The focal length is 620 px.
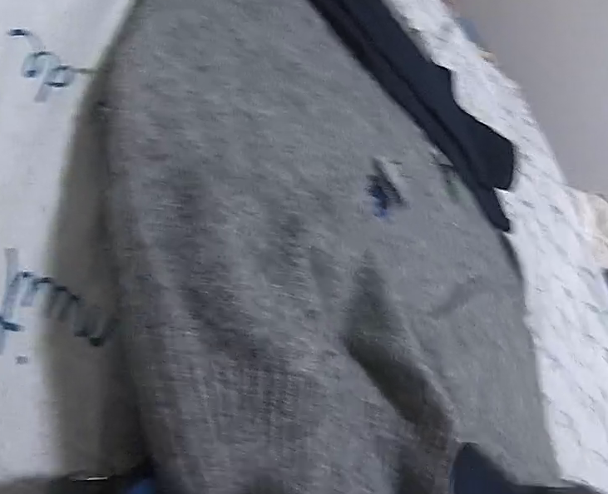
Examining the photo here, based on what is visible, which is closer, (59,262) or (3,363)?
(3,363)

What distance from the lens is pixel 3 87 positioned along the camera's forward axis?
0.142 meters

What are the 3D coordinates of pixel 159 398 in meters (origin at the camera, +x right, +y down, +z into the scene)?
(-0.032, 0.033, 0.132)

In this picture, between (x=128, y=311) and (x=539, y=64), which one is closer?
(x=128, y=311)

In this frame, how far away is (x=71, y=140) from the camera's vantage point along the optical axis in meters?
0.158

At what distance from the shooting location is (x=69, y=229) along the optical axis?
0.146 metres

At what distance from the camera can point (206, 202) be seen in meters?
0.177

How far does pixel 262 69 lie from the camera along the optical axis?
0.859ft

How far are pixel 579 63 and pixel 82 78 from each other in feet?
7.619

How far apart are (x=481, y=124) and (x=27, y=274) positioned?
0.539m

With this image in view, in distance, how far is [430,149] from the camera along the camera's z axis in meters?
0.454

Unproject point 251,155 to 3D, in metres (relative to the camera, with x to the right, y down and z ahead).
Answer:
(-0.018, -0.032, 0.217)

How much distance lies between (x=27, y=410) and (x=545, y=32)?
7.850 ft

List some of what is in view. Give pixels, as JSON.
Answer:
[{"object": "small grey knit sweater", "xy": [293, 214]}, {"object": "dark navy band", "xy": [384, 32]}]

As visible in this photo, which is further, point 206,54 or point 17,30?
point 206,54

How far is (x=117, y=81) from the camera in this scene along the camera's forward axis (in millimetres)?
175

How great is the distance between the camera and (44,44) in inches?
6.34

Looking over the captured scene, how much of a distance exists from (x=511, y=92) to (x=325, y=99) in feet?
2.791
